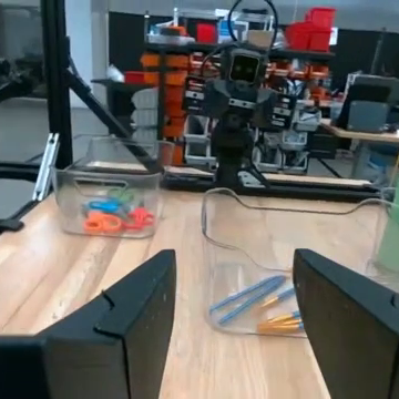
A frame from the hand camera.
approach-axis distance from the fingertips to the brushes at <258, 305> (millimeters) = 257
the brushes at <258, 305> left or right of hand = right
